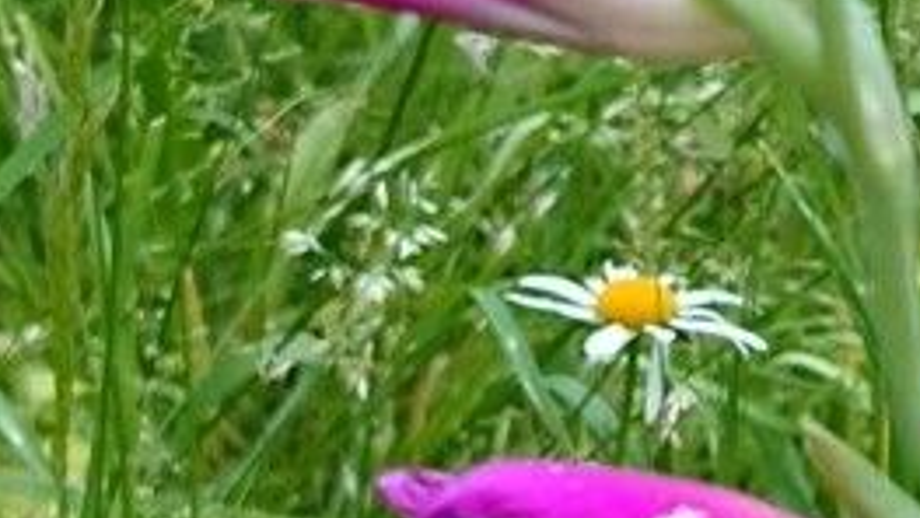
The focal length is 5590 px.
* **the white daisy size along longest axis (cm):** 3.0
* **depth at the white daisy (cm):** 63.9
